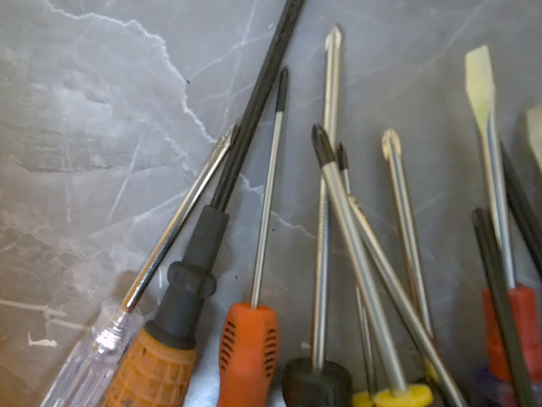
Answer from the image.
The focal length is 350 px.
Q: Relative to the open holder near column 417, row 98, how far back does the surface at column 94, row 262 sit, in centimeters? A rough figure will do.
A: I don't see the open holder anywhere in the frame.
Q: Find an orange-red screwdriver. Give the pixel, then the depth in centimeters.
A: column 246, row 379, 10 centimetres
Q: Along the viewing direction, how far away is the surface at column 83, row 236, in centimeters? A rough figure will do.
A: ~12 centimetres
Q: depth from camera for the surface at column 450, row 52
[centimeters] A rough figure will do.
A: ~12 centimetres
